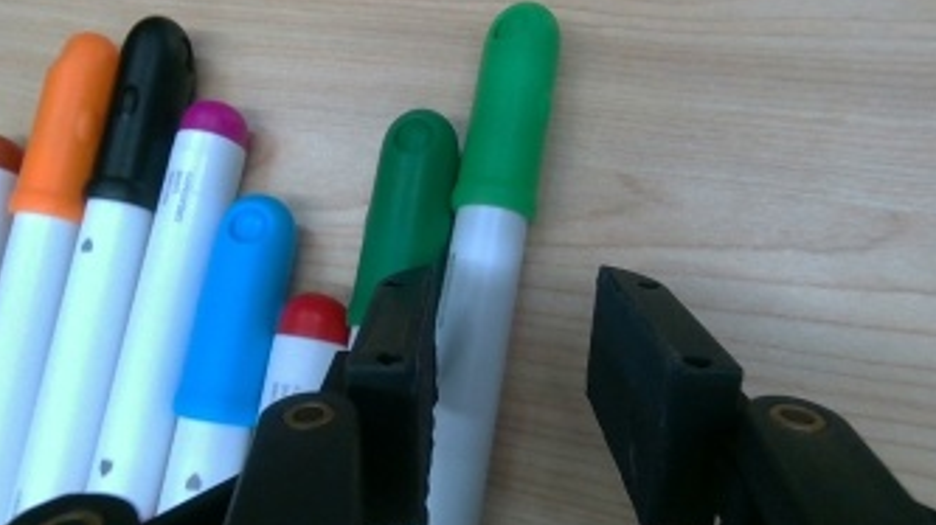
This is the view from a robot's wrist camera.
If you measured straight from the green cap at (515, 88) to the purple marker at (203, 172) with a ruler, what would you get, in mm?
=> 68 millimeters
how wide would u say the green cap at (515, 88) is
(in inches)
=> 0.6 inches
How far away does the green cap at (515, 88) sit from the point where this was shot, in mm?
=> 121 millimeters
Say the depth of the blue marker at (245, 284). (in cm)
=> 12.2 centimeters
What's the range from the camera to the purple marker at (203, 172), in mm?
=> 131 millimeters
